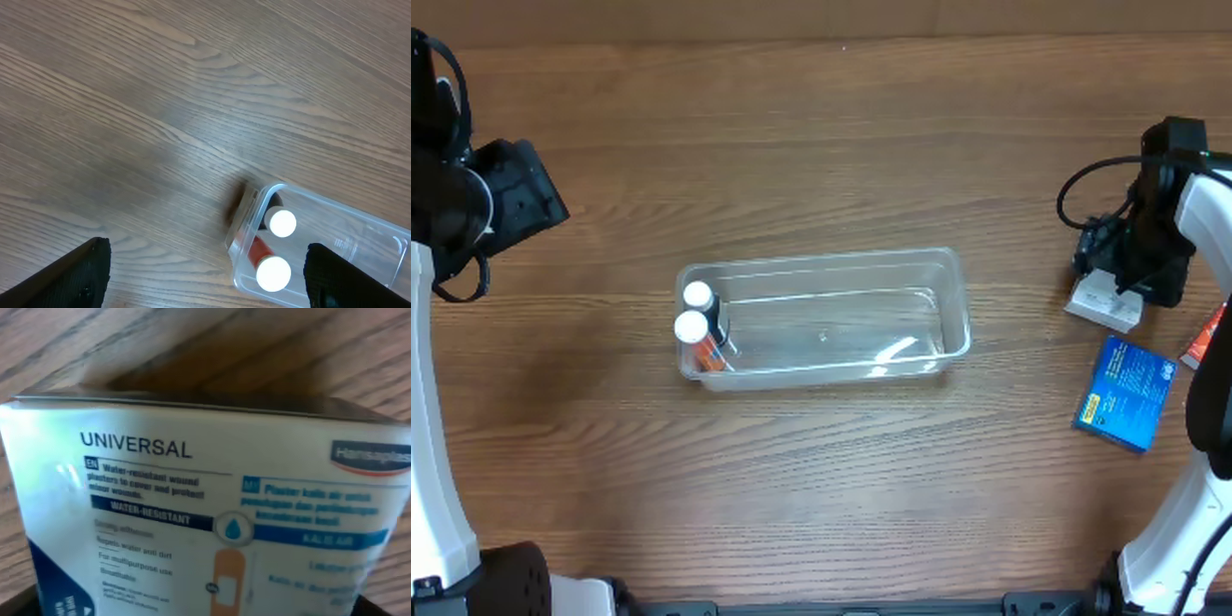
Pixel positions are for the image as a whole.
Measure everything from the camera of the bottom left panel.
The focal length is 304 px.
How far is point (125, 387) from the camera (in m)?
0.092
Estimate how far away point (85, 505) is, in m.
0.061
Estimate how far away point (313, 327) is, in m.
0.085
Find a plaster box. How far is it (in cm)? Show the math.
Location: (207, 522)
Opposite edges: (22, 515), (399, 515)
Apparent span = 399 - 22 = 377 px
Real span ~ 7.2 cm
Depth = focal length * real span / apparent span = 304 * 7.2 / 377 = 5.8 cm
